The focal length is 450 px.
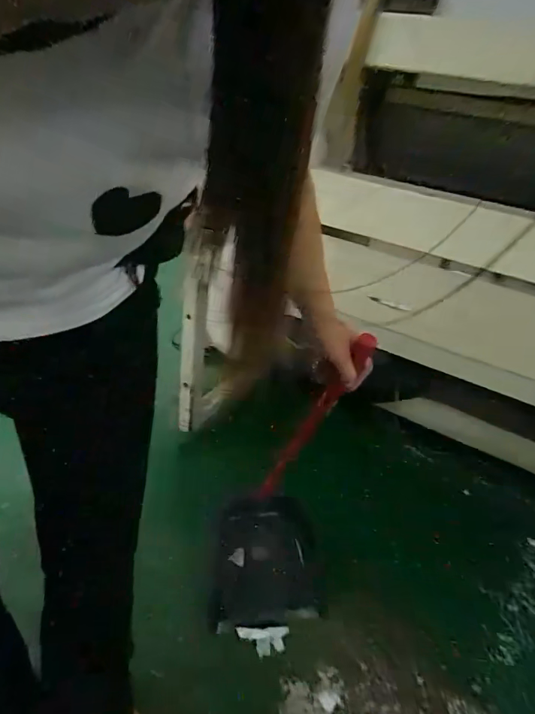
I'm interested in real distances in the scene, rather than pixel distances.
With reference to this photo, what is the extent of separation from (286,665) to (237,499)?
0.352 m

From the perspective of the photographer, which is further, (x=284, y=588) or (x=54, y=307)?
(x=284, y=588)

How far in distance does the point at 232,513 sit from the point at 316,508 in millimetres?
204

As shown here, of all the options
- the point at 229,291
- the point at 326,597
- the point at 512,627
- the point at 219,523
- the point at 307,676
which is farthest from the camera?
the point at 229,291

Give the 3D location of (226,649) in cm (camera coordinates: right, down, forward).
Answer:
(-8.4, 59.8, 91.2)

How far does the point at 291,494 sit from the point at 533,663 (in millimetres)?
545

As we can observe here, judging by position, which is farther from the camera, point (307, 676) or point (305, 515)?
point (305, 515)

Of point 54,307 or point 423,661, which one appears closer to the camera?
point 54,307

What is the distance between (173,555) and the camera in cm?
100.9

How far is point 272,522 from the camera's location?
1.061 metres

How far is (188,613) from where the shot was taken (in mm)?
948

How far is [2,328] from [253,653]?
853 millimetres

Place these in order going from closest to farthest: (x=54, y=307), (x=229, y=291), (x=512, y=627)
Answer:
(x=54, y=307), (x=512, y=627), (x=229, y=291)

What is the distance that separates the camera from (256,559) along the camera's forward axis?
3.390 ft

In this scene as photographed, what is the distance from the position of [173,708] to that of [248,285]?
37.16 inches

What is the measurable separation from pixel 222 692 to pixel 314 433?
0.560m

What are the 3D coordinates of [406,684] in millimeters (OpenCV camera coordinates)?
(267, 630, 859)

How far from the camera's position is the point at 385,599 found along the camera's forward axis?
0.949 m

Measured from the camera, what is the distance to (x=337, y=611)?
951 millimetres

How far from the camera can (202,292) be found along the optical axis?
117.1 centimetres

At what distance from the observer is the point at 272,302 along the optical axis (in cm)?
120.1

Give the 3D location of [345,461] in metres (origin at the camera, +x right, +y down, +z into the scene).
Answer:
(0.189, 0.252, 1.083)

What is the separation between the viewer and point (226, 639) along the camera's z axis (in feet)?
3.038
